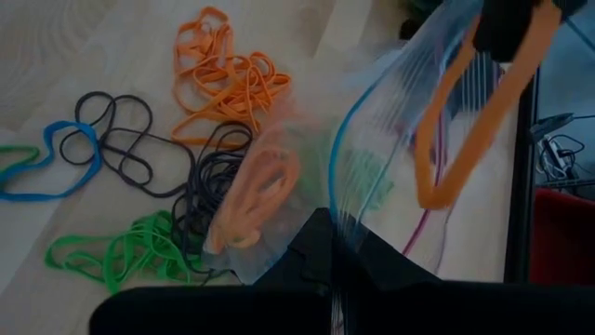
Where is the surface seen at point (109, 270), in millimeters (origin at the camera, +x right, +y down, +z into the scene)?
(-129, 68, 201)

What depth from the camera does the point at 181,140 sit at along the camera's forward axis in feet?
0.80

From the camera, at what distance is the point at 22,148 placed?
0.652 feet

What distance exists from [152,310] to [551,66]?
10.243 ft

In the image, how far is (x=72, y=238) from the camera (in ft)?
0.66

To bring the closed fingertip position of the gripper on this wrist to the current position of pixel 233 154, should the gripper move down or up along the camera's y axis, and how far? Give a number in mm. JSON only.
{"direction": "up", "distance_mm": 31}

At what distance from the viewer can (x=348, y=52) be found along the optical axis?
1.128 ft

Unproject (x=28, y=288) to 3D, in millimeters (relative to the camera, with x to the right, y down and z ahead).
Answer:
(-171, 75, 187)

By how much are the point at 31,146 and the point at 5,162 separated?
1.6 cm

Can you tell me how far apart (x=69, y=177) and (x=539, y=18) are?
0.864ft

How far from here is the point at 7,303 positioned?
0.596 feet

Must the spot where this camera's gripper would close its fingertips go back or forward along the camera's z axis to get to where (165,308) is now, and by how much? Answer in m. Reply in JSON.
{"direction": "back", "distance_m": 0.074}

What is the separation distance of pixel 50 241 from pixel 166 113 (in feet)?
0.39

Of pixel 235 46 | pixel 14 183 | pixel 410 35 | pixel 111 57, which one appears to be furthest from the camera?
pixel 410 35

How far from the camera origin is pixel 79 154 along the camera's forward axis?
212 mm

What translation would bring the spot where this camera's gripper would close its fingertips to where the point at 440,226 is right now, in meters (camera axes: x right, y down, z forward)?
(0.155, 0.050, 0.249)

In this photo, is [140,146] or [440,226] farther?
[440,226]

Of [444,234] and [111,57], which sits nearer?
[111,57]

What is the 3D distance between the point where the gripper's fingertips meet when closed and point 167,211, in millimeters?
165

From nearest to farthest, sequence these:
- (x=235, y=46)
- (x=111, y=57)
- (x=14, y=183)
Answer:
(x=14, y=183)
(x=111, y=57)
(x=235, y=46)

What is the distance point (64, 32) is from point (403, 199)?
34.2cm

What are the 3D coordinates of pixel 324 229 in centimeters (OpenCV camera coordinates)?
(0.6, 1.7, 8.3)

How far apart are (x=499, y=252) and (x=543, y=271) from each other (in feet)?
3.08

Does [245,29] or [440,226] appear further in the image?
[440,226]

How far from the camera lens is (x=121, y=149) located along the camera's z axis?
0.23 meters

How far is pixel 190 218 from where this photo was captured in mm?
232

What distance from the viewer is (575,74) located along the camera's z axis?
2.48 meters
